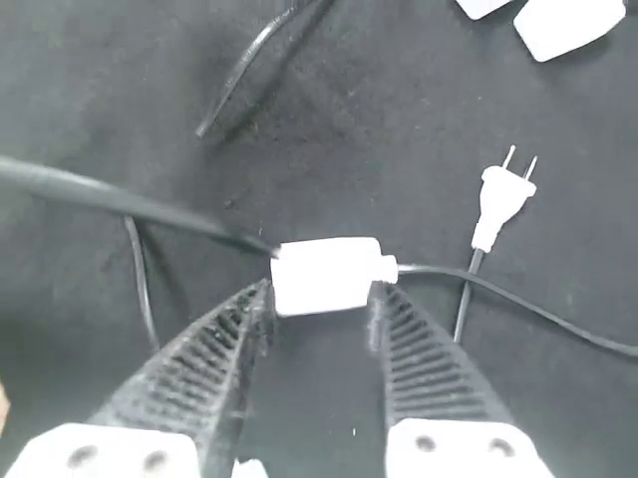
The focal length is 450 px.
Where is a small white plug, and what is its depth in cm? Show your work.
Location: (505, 191)
Edges: (483, 185), (518, 212)
Size in the image = √((518 - 483)² + (212 - 185)²) = 44 px
Real size ≈ 2.1 cm
Depth = focal length · real size / size in the image = 450 · 2.1 / 44 = 21.5 cm
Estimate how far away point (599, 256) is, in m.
0.22
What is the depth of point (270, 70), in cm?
23.0
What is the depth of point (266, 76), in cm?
23.0
